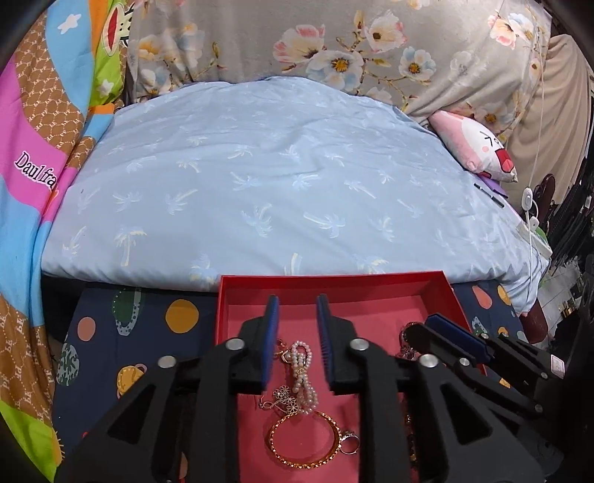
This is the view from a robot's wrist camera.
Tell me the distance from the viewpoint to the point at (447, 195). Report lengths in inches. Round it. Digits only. 16
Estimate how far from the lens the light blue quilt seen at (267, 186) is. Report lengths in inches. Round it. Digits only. 12
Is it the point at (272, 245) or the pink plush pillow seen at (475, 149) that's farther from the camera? pink plush pillow seen at (475, 149)
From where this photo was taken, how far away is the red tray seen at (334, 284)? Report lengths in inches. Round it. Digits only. 8
